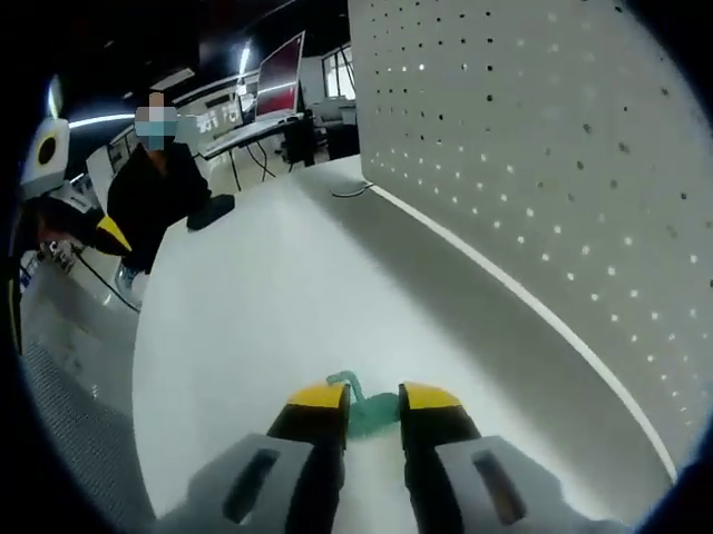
Q1. Q: distance between the point at (301, 119) and the point at (233, 249)?
1) 1145 mm
2) 412 mm
3) 687 mm
A1. 2

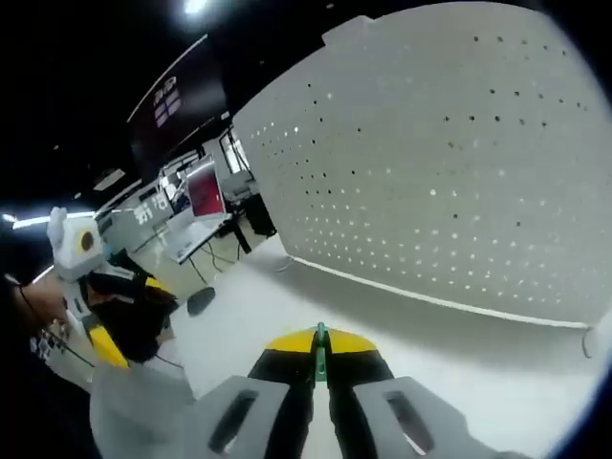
Q2. Q: distance between the point at (262, 333) and the point at (266, 171)?
1) 43 mm
2) 311 mm
3) 160 mm
4) 83 mm
A2. 2

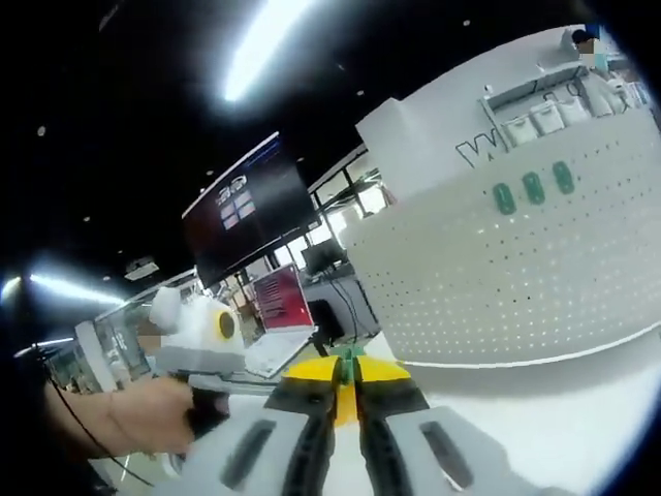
Q3. Q: distance between the point at (289, 153) and the point at (295, 102)?
1) 1303 mm
2) 821 mm
3) 3283 mm
4) 2068 mm
A3. 4

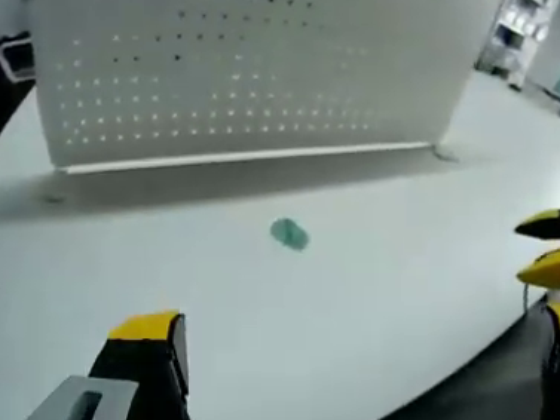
Q4. Q: distance between the point at (534, 410) and the point at (147, 101)?
1) 295 mm
2) 562 mm
3) 1071 mm
4) 155 mm
A4. 2

